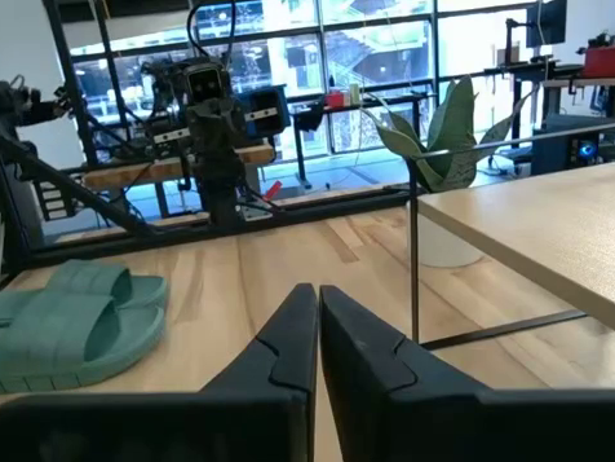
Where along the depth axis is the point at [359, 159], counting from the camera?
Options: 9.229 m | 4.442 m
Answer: 4.442 m
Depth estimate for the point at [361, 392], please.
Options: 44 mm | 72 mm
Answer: 72 mm
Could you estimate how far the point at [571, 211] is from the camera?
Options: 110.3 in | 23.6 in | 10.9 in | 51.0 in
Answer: 10.9 in
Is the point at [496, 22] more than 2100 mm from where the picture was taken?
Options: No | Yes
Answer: Yes
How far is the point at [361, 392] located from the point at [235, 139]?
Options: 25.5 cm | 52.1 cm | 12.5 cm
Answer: 52.1 cm
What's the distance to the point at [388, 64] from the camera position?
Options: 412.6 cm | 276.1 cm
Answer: 412.6 cm
